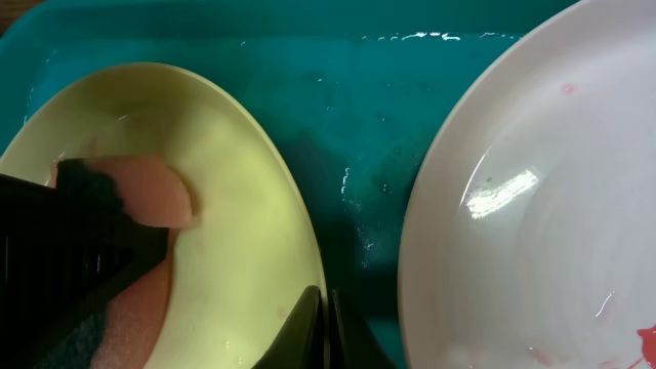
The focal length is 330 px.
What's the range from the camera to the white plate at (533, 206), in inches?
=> 4.2 inches
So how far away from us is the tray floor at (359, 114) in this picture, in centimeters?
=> 13.2 centimeters
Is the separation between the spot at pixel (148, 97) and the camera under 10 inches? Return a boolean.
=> true
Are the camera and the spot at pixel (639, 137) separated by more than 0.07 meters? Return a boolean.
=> true
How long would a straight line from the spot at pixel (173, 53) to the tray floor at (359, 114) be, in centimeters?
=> 9.8 centimeters
